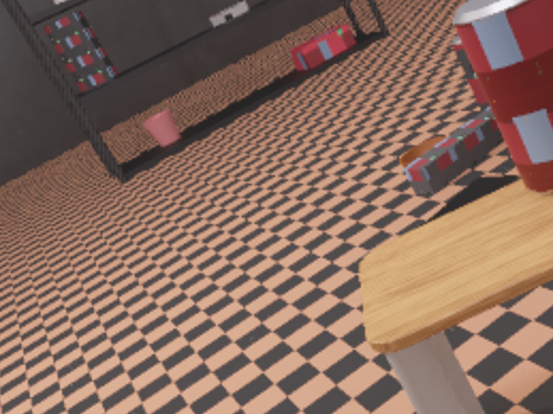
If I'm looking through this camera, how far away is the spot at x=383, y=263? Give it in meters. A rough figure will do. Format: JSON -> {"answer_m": 0.52}
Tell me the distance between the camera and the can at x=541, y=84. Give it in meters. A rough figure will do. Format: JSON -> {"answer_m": 0.45}
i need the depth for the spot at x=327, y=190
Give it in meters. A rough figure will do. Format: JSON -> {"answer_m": 1.30}
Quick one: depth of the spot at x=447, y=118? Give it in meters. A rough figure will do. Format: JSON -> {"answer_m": 1.34}
